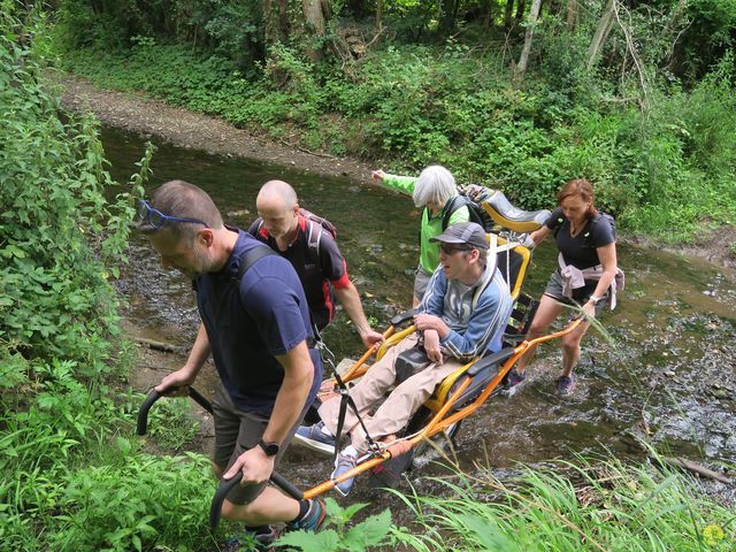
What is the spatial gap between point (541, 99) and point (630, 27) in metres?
2.27

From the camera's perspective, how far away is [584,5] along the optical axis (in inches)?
523

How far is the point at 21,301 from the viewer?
3.71 metres

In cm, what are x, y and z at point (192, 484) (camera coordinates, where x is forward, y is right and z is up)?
(314, -97, -116)

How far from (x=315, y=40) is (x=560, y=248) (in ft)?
42.3

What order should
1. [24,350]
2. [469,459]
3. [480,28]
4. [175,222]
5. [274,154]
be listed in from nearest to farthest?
[175,222], [24,350], [469,459], [274,154], [480,28]

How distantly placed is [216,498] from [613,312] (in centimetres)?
645

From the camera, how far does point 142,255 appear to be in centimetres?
733

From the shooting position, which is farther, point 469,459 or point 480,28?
point 480,28

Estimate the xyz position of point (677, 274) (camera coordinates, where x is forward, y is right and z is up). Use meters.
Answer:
(9.26, 5.07, 0.03)

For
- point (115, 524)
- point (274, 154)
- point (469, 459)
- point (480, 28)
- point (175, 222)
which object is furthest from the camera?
point (480, 28)

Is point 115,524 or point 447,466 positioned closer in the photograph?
point 115,524

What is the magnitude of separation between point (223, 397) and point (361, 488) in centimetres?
162

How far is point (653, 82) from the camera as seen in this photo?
1312cm

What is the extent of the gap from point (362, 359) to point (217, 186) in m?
7.19

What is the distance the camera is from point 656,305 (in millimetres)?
7914

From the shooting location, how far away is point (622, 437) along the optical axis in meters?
5.05

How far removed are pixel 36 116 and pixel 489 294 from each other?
376 cm

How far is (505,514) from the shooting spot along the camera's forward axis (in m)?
2.76

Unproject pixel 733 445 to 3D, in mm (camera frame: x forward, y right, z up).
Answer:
(5031, 3248, -1509)

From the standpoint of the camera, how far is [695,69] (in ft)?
51.8

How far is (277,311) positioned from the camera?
2266 mm

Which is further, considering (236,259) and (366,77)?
(366,77)
